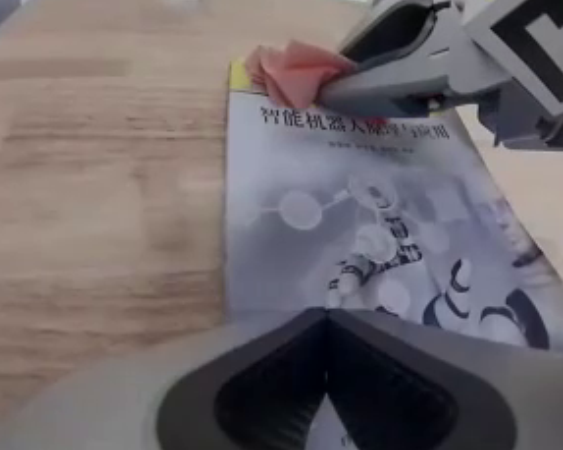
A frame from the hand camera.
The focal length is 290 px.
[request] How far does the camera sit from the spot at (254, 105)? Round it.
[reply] approx. 18 cm
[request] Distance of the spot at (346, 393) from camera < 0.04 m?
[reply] nope
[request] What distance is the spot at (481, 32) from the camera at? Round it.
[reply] approx. 7 cm
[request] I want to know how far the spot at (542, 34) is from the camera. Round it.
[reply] approx. 6 cm
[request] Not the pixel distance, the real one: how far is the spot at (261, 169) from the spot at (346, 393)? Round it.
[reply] approx. 11 cm
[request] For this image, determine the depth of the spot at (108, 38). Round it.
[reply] approx. 22 cm
